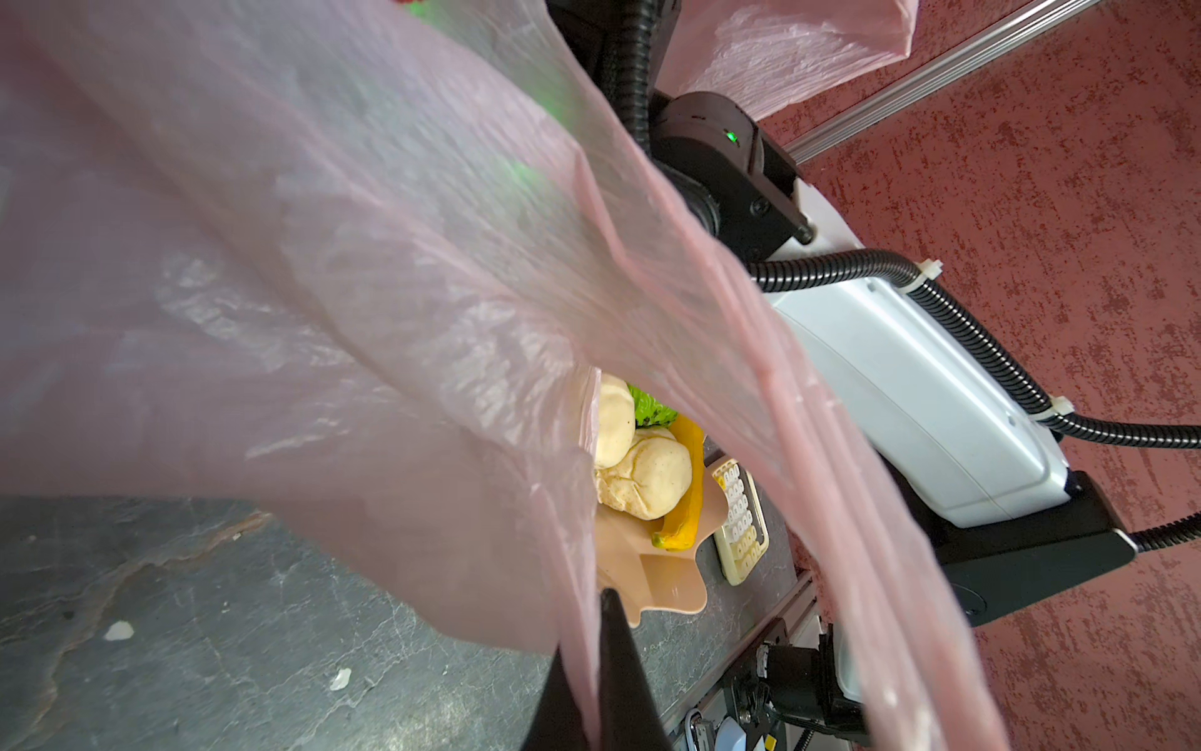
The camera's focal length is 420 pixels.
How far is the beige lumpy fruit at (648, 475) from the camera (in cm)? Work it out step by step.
Physical span ~ 6.6 cm
Opposite edges: (617, 509), (679, 443)
Span in the image = sqrt((679 - 617)**2 + (509 - 443)**2) = 91 px
Depth = focal length * physical span / span in the image = 420 * 6.6 / 91 = 30.5 cm
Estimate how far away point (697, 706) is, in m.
0.396
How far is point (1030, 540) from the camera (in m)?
0.186
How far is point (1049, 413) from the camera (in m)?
0.178
